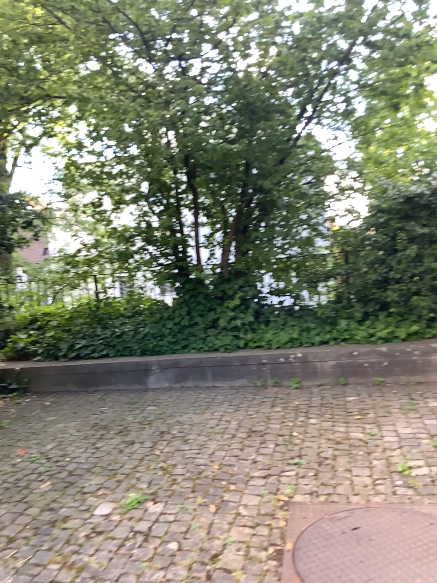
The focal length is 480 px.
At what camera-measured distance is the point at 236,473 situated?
298 centimetres

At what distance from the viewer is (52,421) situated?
13.7 feet

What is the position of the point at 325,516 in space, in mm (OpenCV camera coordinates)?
(544, 1167, 2420)

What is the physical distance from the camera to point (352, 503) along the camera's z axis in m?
2.53

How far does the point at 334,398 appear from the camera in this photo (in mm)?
4246

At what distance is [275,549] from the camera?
218 cm

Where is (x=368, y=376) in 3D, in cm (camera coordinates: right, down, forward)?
(143, 86, 455)

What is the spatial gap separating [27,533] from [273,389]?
8.97 feet

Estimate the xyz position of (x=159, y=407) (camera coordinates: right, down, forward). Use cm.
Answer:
(-53, 111, 436)

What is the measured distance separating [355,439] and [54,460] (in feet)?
6.87

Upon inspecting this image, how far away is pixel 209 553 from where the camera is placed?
7.17ft

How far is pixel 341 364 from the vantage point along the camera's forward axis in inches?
186

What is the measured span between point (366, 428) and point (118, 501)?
1841 mm

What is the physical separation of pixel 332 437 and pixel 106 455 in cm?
160

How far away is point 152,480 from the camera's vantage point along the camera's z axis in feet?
9.68

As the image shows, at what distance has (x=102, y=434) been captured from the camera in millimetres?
3789
